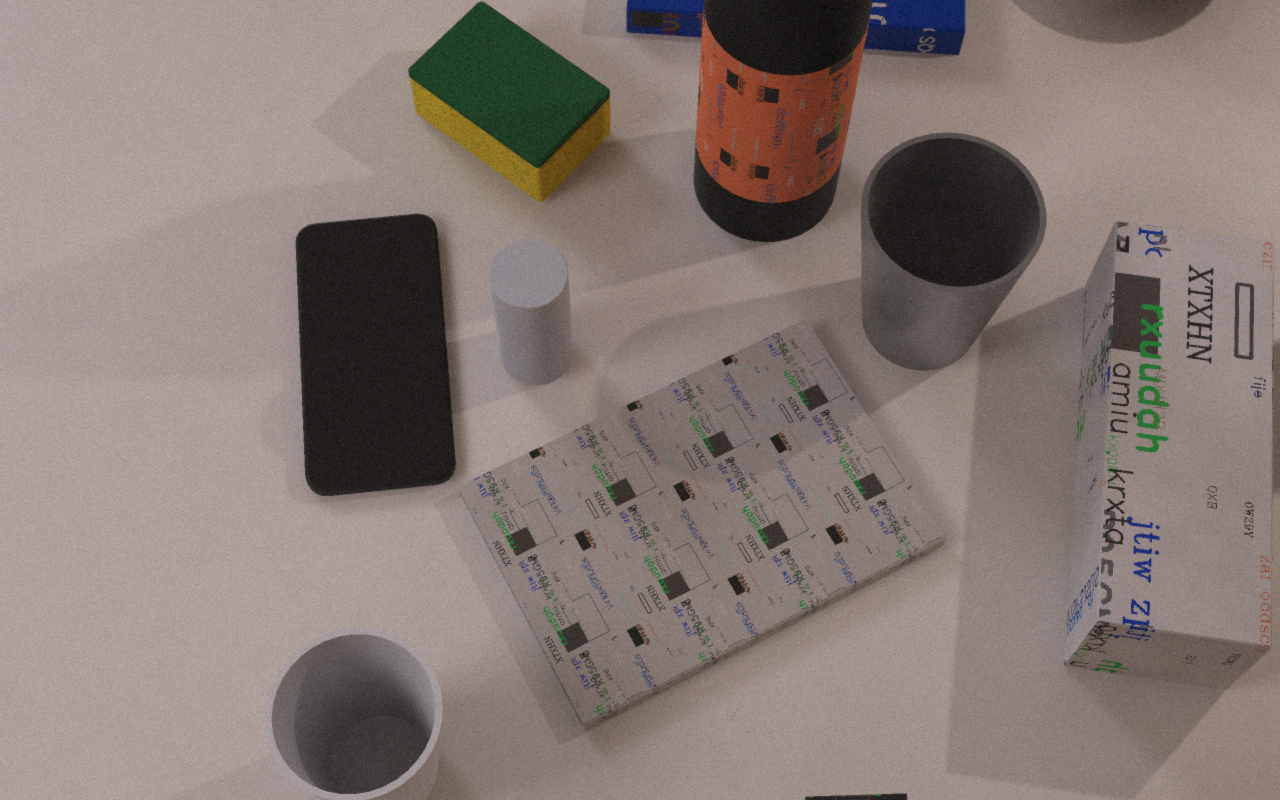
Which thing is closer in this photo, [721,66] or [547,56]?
[721,66]

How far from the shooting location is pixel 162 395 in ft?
2.999

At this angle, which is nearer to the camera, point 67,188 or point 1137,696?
point 1137,696

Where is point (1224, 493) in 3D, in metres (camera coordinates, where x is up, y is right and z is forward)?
(-0.042, 0.263, 0.822)

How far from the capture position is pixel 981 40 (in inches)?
39.65

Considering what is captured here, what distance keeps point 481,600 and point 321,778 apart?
0.381ft

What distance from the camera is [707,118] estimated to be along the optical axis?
2.905 ft

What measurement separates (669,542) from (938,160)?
8.76 inches

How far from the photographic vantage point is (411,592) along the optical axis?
87.1 centimetres

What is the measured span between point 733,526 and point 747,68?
0.217m

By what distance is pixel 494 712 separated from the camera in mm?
847

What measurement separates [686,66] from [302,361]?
10.55 inches

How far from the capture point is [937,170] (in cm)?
87.4

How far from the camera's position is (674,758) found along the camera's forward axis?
2.750 ft

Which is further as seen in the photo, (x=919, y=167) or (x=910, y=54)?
(x=910, y=54)

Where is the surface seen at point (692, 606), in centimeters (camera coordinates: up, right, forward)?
(-9.7, 2.5, 85.9)

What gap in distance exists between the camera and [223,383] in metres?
0.917
